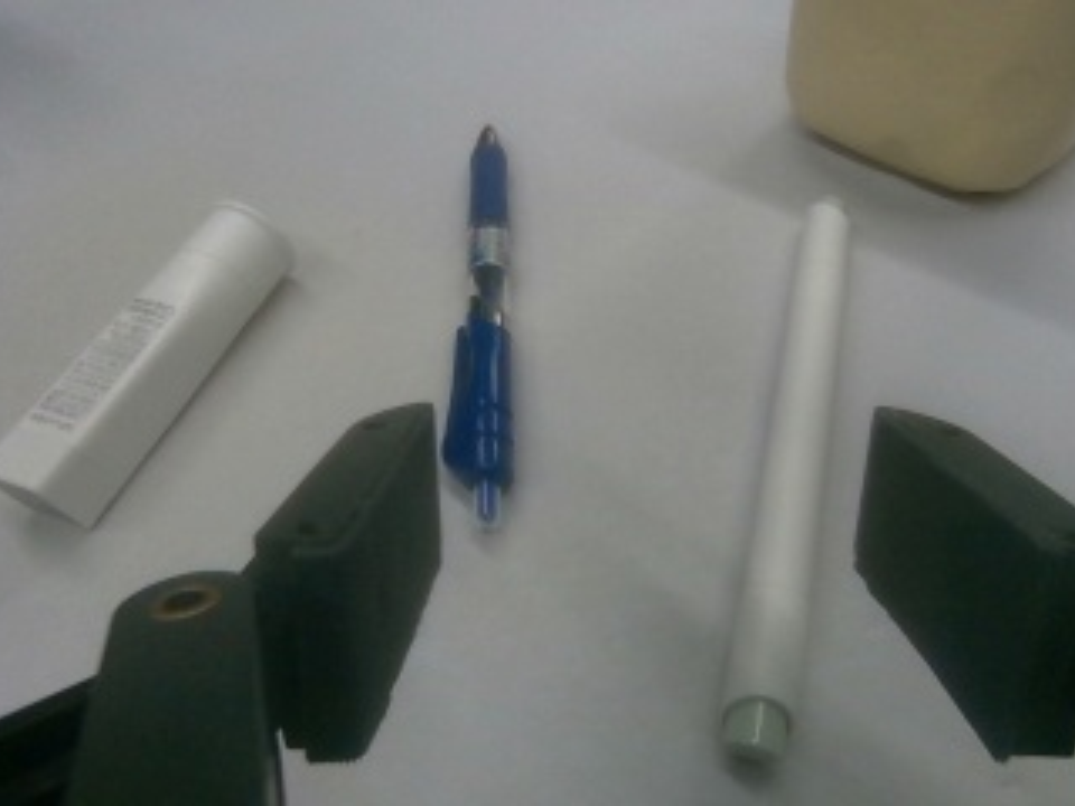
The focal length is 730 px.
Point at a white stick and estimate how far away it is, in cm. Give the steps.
Position in the image: (787, 488)
Edge pixels: (759, 479), (822, 488)
Size in pixels = √((822 − 759)² + (488 − 479)²) = 64 px
Physical size ≈ 1.3 cm
Distance from the camera = focal length × physical size / size in pixels = 730 × 1.3 / 64 = 14.8 cm
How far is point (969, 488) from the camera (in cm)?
7.7
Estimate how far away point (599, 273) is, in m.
0.206
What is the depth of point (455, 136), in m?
0.254
